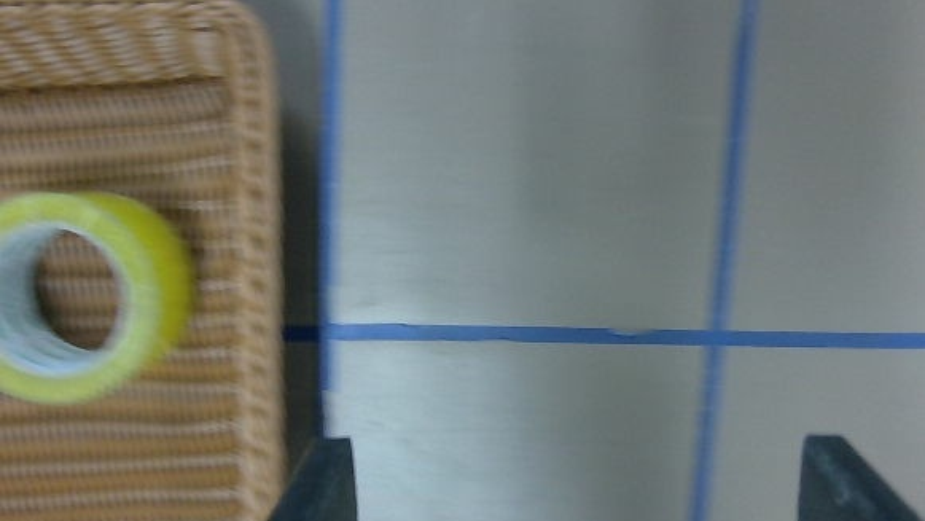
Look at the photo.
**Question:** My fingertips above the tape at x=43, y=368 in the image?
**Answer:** No.

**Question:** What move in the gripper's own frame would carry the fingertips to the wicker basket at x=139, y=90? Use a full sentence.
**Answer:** The move that takes the tool tip to the wicker basket at x=139, y=90, in its own frame, is 0.230 m left, 0.086 m up and 0.271 m forward.

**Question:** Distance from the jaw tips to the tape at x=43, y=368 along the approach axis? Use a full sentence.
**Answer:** Counting only the direction the gripper points, the tape at x=43, y=368 is ahead of the jaw tips by 0.223 m.

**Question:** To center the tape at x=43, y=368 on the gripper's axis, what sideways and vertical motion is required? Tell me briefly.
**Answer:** It's 0.272 m left and 0.060 m down.

